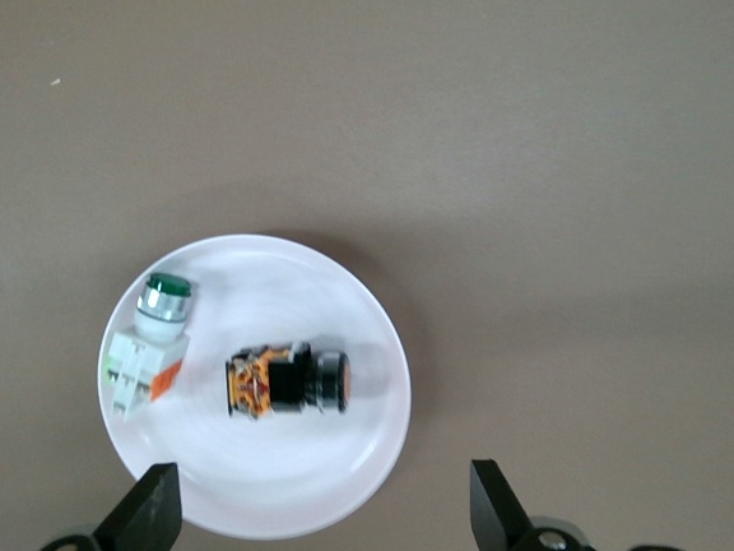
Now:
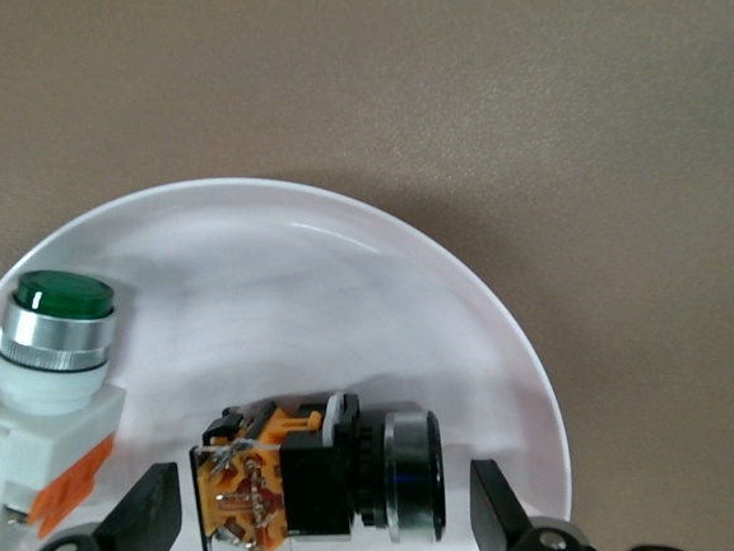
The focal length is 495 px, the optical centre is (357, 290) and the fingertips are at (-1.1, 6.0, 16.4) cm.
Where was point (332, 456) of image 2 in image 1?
[293, 367]
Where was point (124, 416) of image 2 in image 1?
[188, 350]
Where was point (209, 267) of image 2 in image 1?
[237, 274]
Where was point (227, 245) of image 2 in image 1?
[247, 264]
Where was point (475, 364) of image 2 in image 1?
[370, 332]
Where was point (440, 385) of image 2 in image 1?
[352, 342]
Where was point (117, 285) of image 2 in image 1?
[191, 281]
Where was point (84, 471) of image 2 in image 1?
[169, 374]
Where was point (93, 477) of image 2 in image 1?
[172, 379]
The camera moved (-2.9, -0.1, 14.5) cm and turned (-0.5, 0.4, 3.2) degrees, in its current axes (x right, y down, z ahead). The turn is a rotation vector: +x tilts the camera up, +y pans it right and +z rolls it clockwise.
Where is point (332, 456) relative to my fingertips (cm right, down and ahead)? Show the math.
Match in image 1: (293, 367)
Lens distortion: small
Without the rotation = (293, 367) rotated by (0.5, -0.4, -3.2) degrees = (294, 366)
Disparity in y = 366 − 456 = -90 px
Pixels from centre = 366 − 290 = 76 px
Depth = (focal length × move down − pixels from centre × move ahead) / disparity = (495 × (-0.1) − 76 × 14.5) / (-90) = (-49.5 − 1102) / (-90) = -1151.5 / (-90) = 12.8 cm
Right of the camera = (x − centre x) × depth / focal length = (332 − 357) × 12.8 / 495 = -0.6 cm
Down from the camera = (y − centre y) × depth / focal length = (456 − 290) × 12.8 / 495 = 4.3 cm
From the fingertips = (right, down, depth) − fingertips = (-0.6, 4.3, 12.8) − (-1.1, 6.0, 16.4) = (0.5, -1.7, -3.6) cm
Between the fingers? no
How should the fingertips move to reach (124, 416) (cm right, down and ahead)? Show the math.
Match in image 1: (188, 350)
Lens distortion: small
Without the rotation = (188, 350) rotated by (0.5, -0.4, -3.2) degrees = (188, 355)
Disparity in x = 188 − 124 = 64 px
Pixels from centre = 188 − 357 = -169 px
Depth = (focal length × move right − pixels from centre × move ahead) / disparity = (495 × (-2.9) − (-169) × 14.5) / 64 = (-1435.5 − (-2450.5)) / 64 = 1015 / 64 = 15.9 cm
Right of the camera = (x − centre x) × depth / focal length = (124 − 357) × 15.9 / 495 = -7.5 cm
Down from the camera = (y − centre y) × depth / focal length = (416 − 290) × 15.9 / 495 = 4.0 cm
From the fingertips = (right, down, depth) − fingertips = (-7.5, 4.0, 15.9) − (-1.1, 6.0, 16.4) = (-6.4, -2.0, -0.5) cm
Between the fingers? no
